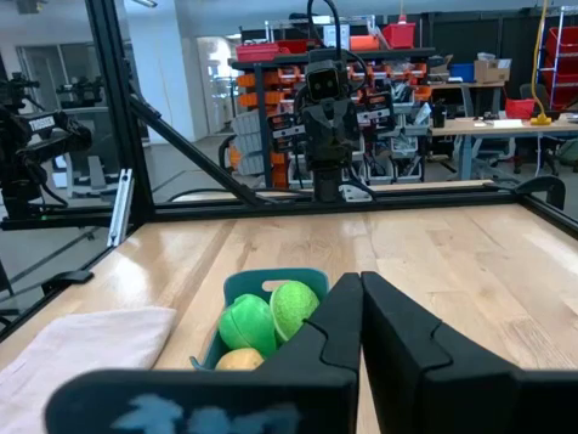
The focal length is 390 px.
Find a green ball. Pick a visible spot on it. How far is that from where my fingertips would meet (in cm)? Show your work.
Where the fingertips would meet: at (357, 286), depth ≈ 10.9 cm
Green ball: at (247, 326), depth ≈ 32.9 cm
Ahead = object depth − fingertip depth = 32.9 − 10.9 = 22.0 cm
Right of the fingertips ≈ -7.1 cm
Down from the fingertips ≈ 7.1 cm
Total distance = √(ahead² + right² + down²) = √(22.0² + (-7.1)² + 7.1²) = 24.2 cm
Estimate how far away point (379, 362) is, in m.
0.080
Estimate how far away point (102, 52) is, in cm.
63.4
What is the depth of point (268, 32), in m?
3.301
